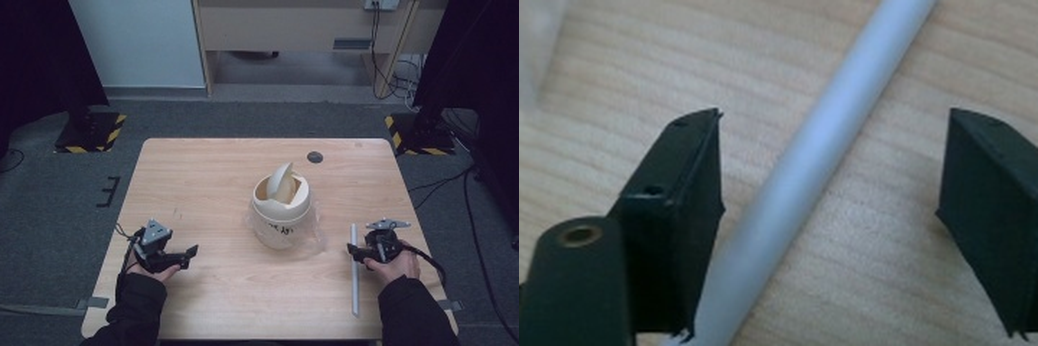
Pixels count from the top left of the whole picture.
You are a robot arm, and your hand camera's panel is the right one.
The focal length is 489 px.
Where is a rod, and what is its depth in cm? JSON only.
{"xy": [812, 171], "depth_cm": 11.3}
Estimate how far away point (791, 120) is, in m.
0.13
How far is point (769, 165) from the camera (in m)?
0.12
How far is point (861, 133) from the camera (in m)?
0.12
